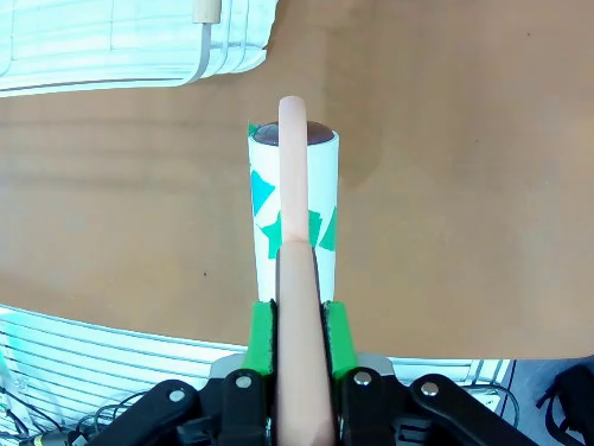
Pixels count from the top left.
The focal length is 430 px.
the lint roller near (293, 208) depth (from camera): 16.6 centimetres
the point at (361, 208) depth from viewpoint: 36.2 centimetres
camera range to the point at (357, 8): 29.9 centimetres
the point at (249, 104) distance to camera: 33.7 centimetres
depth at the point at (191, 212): 38.0 centimetres
